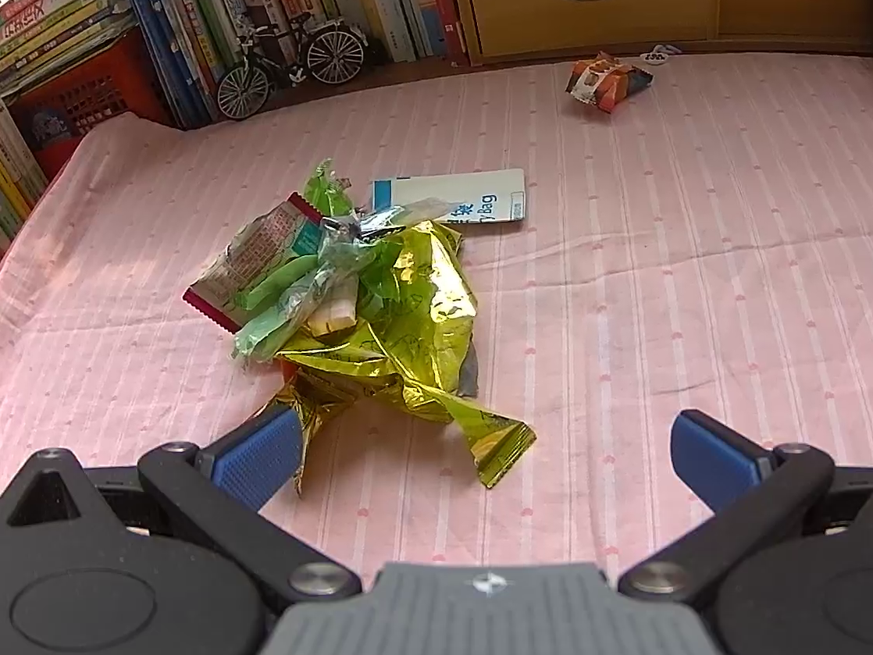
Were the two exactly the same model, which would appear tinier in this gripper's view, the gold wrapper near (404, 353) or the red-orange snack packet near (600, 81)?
The red-orange snack packet
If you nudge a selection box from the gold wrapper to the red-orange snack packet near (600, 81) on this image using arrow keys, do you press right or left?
Right
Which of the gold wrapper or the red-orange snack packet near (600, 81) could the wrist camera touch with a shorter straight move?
The gold wrapper
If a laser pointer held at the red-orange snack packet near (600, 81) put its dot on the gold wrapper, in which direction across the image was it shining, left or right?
Left
